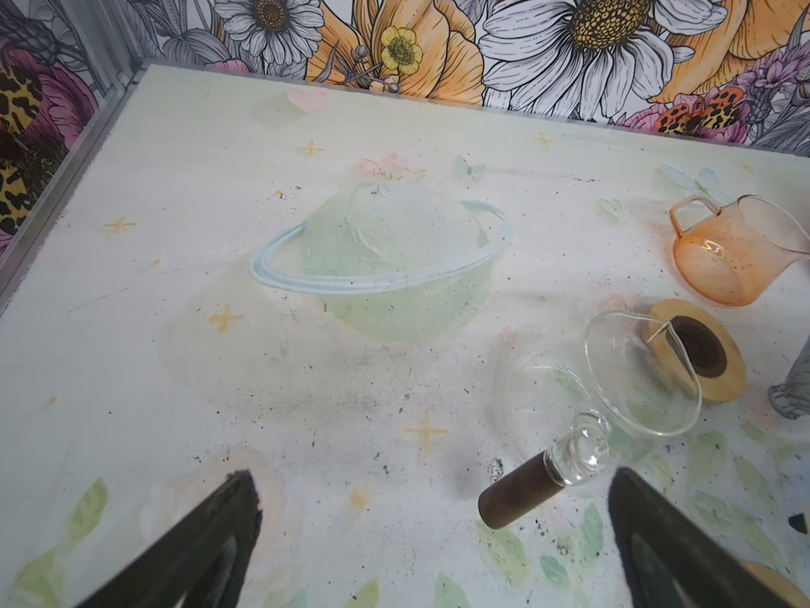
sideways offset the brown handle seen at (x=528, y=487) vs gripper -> Right 2.1 inches
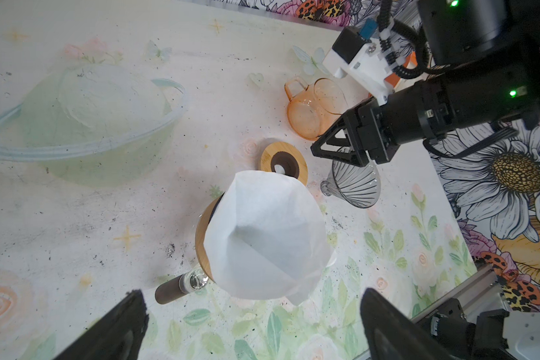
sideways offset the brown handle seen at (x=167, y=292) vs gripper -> Left 3.8 inches
